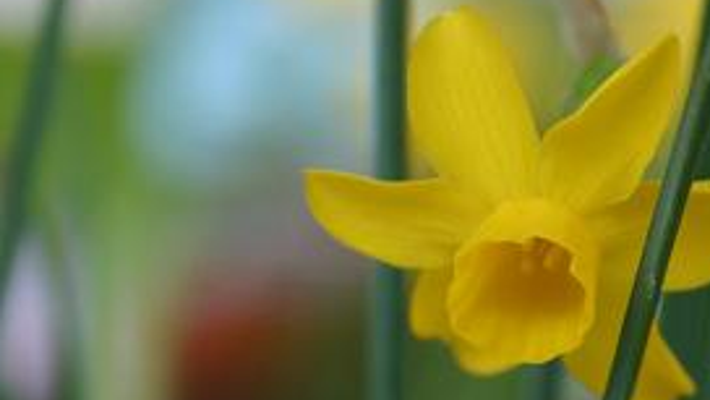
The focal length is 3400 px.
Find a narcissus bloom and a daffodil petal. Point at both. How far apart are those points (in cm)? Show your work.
Narcissus bloom: pixel (536, 210), depth ≈ 35.1 cm
Daffodil petal: pixel (471, 108), depth ≈ 35.1 cm
Offset in the image plane ≈ 1.2 cm
Depth offset = 35.1 - 35.1 = 0.0 cm
Total distance = sqrt(offset in the image plane^2 + depth offset^2) = sqrt(1.2^2 + 0.0^2) = 1.2 cm
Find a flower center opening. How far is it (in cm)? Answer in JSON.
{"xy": [523, 299], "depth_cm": 36.1}
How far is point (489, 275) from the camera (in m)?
0.358
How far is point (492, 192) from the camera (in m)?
0.355
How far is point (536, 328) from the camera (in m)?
0.359
